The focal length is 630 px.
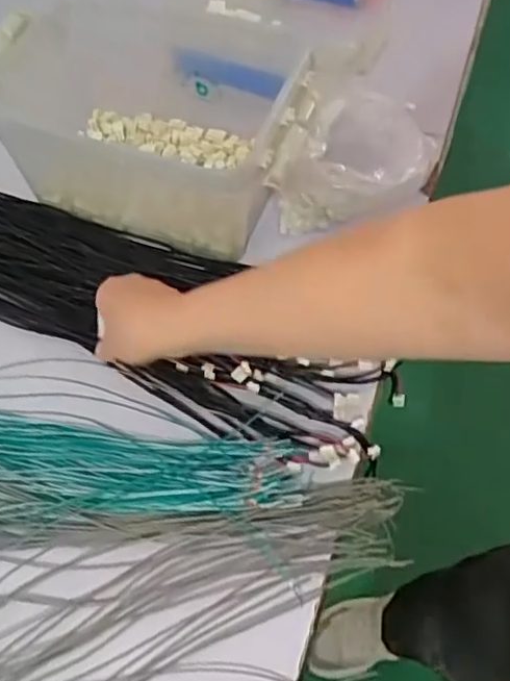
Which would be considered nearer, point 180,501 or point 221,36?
point 180,501

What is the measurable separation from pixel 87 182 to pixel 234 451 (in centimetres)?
26.5

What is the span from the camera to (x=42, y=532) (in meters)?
0.475

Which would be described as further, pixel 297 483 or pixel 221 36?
pixel 221 36

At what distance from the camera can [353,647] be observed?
1.095m

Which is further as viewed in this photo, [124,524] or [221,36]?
[221,36]

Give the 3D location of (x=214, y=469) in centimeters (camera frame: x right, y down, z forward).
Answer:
(-3.2, 9.9, 49.5)

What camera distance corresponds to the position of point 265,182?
0.499 m

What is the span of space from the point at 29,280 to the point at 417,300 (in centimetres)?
36.7

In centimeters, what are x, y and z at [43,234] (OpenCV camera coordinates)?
(-20.0, -10.0, 57.4)

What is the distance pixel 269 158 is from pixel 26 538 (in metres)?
0.344

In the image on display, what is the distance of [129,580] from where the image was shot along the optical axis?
1.519 feet

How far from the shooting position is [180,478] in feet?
1.614

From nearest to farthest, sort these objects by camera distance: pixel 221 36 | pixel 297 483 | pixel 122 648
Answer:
pixel 122 648 < pixel 297 483 < pixel 221 36

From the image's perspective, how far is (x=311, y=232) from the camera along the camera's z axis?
1.978 feet

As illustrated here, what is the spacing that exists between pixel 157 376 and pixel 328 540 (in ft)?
0.612

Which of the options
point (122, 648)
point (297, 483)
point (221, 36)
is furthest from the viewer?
point (221, 36)

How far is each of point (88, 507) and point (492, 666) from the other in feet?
1.262

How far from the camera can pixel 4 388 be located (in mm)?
534

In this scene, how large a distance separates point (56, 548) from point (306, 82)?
1.397 ft

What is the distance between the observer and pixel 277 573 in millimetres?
464

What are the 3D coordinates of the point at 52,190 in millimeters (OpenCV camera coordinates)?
(-195, -144, 581)

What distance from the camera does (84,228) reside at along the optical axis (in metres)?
0.601
